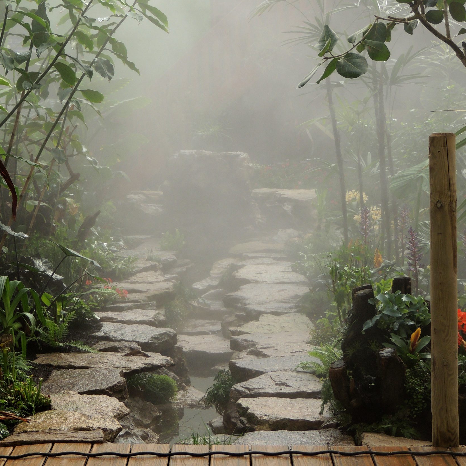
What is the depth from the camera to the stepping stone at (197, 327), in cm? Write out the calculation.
Opposite edges: (179, 330), (221, 330)
Physical size across the view: about 37.7 cm
Size in the image = 221 - 179 = 42 px
Focal length: about 540 px
Depth = focal length * physical size / size in the image = 540 * 37.7 / 42 = 484.7 cm
